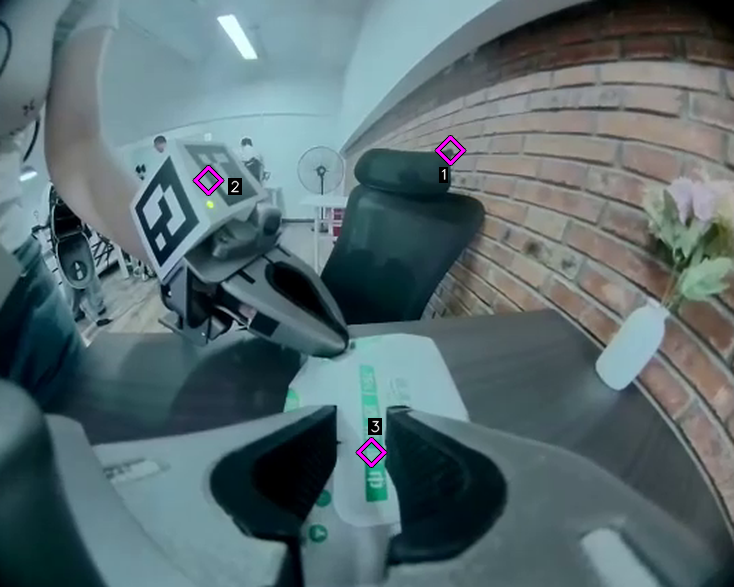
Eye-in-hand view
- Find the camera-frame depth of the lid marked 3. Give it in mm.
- Approximately 103 millimeters.
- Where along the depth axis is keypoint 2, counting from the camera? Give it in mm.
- Approximately 101 millimeters.
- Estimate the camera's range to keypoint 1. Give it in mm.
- Approximately 518 millimeters.
